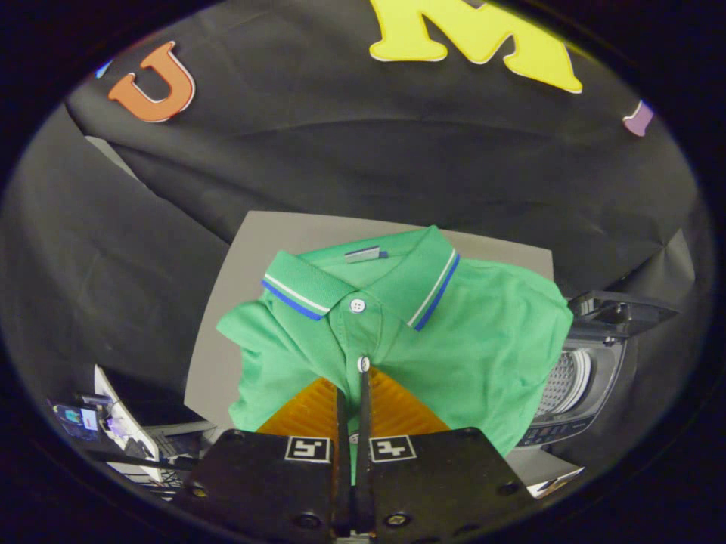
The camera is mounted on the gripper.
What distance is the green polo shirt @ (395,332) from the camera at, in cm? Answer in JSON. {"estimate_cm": 15.6}
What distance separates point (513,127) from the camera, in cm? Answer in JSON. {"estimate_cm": 34.7}
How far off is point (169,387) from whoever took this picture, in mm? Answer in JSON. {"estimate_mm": 652}
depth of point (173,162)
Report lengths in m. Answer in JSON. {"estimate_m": 0.560}
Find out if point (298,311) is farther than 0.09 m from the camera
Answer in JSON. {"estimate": true}
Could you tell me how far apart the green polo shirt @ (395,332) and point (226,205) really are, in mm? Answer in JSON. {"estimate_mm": 988}
